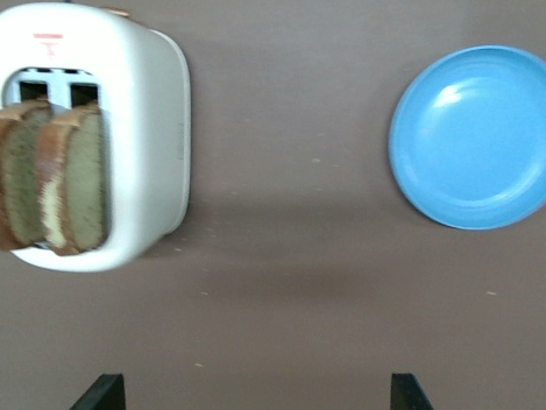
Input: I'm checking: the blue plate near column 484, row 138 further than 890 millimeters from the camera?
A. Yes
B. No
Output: B
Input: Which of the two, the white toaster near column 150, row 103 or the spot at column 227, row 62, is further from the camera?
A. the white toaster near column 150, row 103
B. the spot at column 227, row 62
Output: B
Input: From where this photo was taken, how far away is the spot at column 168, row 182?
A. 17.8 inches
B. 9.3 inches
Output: A
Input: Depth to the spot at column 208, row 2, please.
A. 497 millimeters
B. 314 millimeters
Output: A
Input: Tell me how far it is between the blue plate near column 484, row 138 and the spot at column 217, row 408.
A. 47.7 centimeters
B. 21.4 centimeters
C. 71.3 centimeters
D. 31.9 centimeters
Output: A
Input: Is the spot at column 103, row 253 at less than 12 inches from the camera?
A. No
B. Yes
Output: A
